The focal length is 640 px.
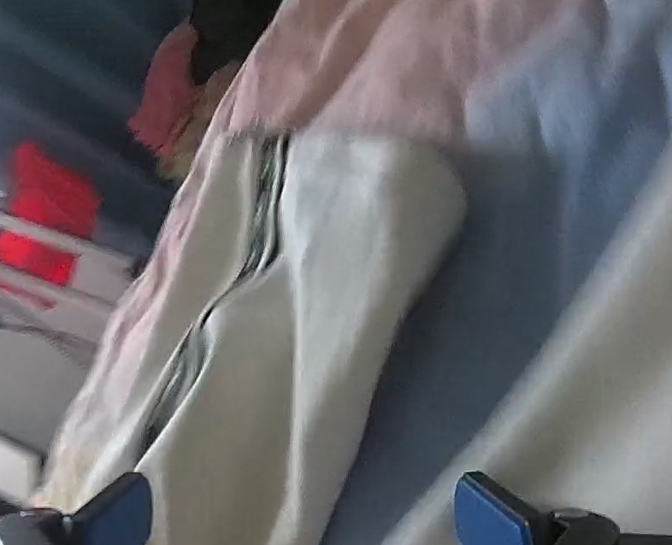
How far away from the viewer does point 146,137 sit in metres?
1.250

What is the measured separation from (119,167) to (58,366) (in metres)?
0.623

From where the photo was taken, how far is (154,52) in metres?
1.349

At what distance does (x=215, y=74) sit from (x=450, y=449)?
3.443ft

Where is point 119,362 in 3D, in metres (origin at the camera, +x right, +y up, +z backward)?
(-0.177, -0.072, -0.492)

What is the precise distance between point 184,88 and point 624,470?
1.201m

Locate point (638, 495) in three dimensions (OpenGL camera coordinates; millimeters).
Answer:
(68, -48, -123)

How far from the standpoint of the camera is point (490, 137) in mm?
229

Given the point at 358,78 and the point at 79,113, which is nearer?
the point at 358,78

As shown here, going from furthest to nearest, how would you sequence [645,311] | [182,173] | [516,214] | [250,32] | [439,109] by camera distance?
[182,173] > [250,32] > [439,109] > [516,214] > [645,311]

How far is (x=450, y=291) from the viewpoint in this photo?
0.701 feet

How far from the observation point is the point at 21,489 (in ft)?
3.493

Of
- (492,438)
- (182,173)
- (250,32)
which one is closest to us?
(492,438)

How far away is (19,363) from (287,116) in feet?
5.054

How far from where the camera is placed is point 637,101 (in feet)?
0.571

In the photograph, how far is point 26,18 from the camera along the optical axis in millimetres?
1224

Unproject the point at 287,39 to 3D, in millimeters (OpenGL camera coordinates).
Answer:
(-31, 157, -406)

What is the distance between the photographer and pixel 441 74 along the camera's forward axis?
0.894ft

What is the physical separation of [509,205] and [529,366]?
6.0 centimetres

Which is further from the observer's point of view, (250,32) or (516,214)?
(250,32)

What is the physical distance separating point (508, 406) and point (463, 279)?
53 millimetres

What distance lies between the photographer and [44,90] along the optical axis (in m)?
1.300

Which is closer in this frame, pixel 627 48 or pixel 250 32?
pixel 627 48
